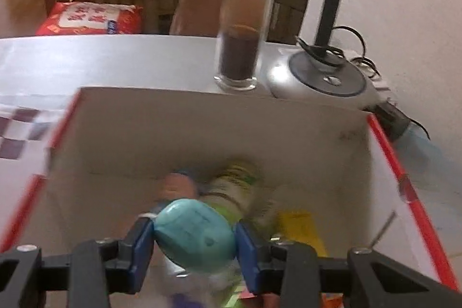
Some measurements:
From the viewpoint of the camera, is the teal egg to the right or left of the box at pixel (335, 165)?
left
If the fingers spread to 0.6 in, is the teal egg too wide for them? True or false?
true
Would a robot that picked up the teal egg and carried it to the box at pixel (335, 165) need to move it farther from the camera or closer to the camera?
farther
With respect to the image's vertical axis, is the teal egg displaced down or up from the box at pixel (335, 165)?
down
